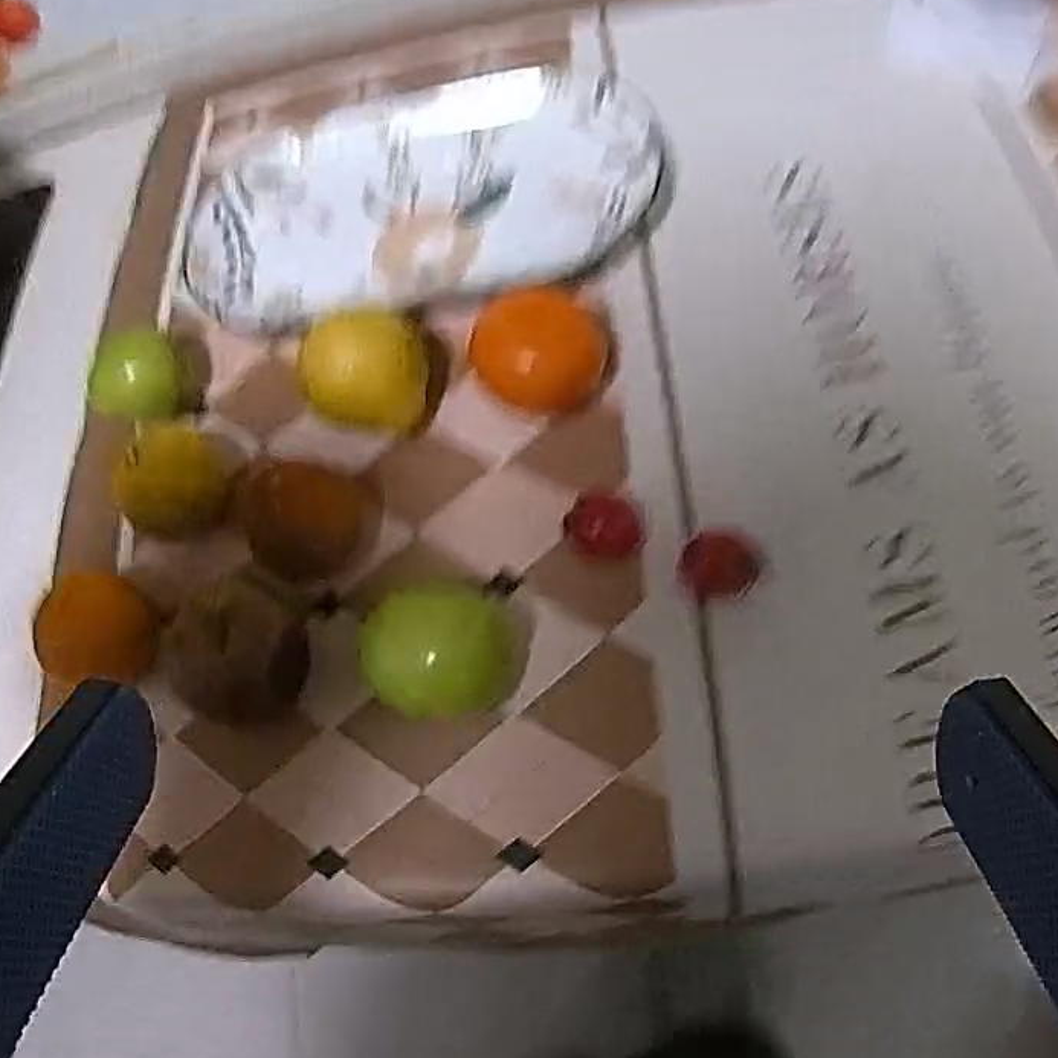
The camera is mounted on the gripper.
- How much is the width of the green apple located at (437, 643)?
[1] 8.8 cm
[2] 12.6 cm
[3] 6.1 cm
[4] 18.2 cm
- 3
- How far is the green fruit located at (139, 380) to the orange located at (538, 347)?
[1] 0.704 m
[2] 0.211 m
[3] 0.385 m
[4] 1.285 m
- 2
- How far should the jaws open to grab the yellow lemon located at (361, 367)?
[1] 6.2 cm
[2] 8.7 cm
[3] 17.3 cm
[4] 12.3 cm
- 1
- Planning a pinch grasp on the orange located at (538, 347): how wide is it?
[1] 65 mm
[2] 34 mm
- 1
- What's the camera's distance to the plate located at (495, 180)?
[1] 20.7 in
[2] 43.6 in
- 1
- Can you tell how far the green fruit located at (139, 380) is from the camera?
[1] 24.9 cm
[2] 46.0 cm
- 2
